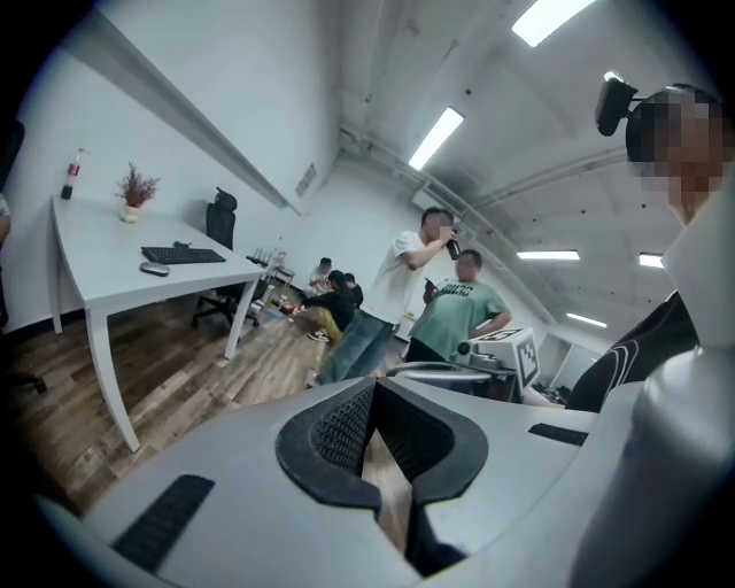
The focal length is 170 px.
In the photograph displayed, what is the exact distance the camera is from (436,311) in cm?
126.9

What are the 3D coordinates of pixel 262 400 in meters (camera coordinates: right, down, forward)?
(-0.738, 0.718, 0.943)

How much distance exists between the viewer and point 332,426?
6.5 cm

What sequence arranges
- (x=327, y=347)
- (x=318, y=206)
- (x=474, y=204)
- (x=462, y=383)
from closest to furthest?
(x=462, y=383)
(x=327, y=347)
(x=474, y=204)
(x=318, y=206)

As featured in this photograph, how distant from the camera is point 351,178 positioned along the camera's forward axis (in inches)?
127.91

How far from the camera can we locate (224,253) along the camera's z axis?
87.8 centimetres

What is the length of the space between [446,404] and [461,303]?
1.281 metres

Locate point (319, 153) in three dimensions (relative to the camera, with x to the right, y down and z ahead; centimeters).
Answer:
(-86.2, -229.4, 232.2)

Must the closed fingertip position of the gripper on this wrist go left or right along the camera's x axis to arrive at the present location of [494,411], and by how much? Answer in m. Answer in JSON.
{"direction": "right", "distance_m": 0.041}

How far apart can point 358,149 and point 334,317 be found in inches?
123.14

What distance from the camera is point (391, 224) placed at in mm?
3507

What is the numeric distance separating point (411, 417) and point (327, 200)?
152.77 inches

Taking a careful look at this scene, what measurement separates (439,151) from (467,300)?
2.518 metres

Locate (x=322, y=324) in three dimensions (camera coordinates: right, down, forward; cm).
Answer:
(-65.3, 40.3, 218.2)

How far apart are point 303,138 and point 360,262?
237.1cm

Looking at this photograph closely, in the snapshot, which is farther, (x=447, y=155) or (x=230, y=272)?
(x=447, y=155)

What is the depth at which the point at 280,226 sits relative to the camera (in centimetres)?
292.3

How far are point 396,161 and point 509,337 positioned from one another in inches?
140.95

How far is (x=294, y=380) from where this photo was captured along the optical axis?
1294mm

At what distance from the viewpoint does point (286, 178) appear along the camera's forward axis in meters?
1.978

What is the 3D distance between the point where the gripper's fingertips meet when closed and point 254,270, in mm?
1127

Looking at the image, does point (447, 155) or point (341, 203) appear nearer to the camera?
point (447, 155)

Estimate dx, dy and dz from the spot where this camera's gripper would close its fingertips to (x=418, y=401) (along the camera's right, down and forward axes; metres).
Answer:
(0.015, 0.000, -0.034)

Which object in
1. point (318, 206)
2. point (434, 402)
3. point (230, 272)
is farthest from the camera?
point (318, 206)

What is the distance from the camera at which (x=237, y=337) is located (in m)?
1.053

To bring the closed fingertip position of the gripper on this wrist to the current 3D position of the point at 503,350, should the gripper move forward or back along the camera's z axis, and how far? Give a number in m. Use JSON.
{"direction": "forward", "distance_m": 0.055}
